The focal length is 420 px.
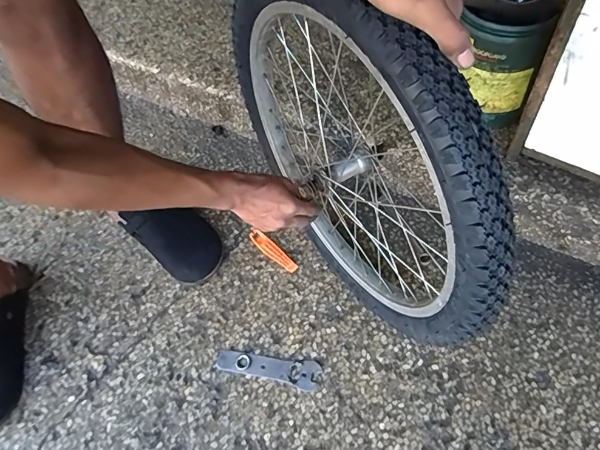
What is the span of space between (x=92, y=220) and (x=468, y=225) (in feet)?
2.509

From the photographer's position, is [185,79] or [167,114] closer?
[185,79]

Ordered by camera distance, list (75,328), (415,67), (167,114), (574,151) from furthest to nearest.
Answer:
(167,114), (75,328), (574,151), (415,67)

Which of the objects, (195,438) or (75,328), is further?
(75,328)

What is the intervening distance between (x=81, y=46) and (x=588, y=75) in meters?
0.612

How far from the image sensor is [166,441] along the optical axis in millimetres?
641

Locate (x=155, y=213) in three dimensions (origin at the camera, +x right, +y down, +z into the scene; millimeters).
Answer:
(-245, -22, 762)

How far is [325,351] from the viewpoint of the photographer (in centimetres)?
66.9

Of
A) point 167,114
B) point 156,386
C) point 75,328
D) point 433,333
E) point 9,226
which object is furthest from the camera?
point 167,114

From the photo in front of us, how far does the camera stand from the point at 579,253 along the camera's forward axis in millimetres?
664

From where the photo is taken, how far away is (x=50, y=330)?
0.759 meters

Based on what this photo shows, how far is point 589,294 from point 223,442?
61.0cm

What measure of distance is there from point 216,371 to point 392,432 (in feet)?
0.915

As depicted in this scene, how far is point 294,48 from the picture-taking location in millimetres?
909

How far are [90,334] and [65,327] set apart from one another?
4.8cm

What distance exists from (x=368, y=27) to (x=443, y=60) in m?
0.063

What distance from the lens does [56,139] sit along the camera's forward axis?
40.5 centimetres

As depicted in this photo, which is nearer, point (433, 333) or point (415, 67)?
point (415, 67)

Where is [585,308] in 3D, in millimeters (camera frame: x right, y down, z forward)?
(462, 135, 631)

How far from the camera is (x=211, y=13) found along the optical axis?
102.4 cm

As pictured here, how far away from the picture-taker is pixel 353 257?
2.247 feet

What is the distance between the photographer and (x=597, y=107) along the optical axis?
51.0 centimetres

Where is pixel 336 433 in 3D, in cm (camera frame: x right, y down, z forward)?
(5.5, 29.4, 60.7)
